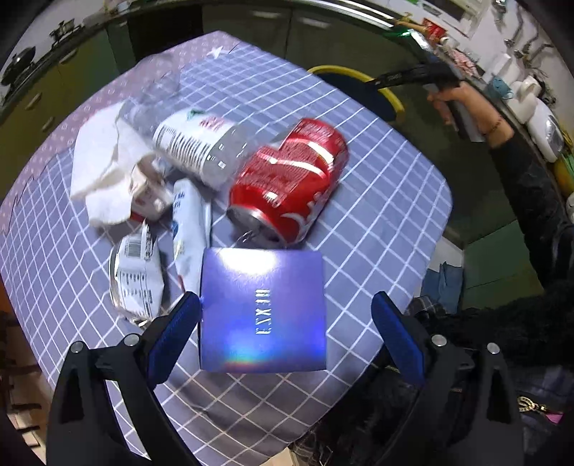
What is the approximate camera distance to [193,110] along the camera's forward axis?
165mm

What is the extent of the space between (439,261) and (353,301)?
1.179 m

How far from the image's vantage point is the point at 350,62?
56.1 cm

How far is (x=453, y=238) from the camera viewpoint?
103.2cm

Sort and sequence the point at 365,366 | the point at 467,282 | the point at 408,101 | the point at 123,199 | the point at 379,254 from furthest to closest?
the point at 467,282 > the point at 408,101 > the point at 379,254 > the point at 365,366 > the point at 123,199

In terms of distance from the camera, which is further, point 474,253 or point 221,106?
point 474,253

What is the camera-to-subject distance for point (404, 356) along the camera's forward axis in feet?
0.218

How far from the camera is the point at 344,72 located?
1.409 ft

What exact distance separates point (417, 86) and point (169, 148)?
77.2cm

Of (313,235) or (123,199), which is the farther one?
(313,235)

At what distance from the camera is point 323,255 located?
7.60 inches

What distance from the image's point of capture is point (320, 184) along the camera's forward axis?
154 millimetres

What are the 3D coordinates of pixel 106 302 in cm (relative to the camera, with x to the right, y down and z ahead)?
(-16.6, 6.3, 14.8)

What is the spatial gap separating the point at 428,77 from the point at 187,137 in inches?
13.18

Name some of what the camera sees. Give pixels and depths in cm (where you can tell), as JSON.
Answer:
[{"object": "foil pouch", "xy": [138, 280], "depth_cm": 13.4}, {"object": "checked tablecloth", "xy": [377, 215], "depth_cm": 21.6}, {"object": "white wrapper", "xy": [188, 229], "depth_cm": 15.8}, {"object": "crushed red cola can", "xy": [291, 183], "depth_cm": 14.5}, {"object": "shiny purple box", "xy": [263, 310]}, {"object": "clear plastic bottle", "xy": [194, 143]}]

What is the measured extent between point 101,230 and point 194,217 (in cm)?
12.0

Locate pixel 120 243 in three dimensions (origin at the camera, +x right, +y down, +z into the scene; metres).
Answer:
(-0.124, 0.007, 0.132)

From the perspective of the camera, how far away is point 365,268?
194 millimetres
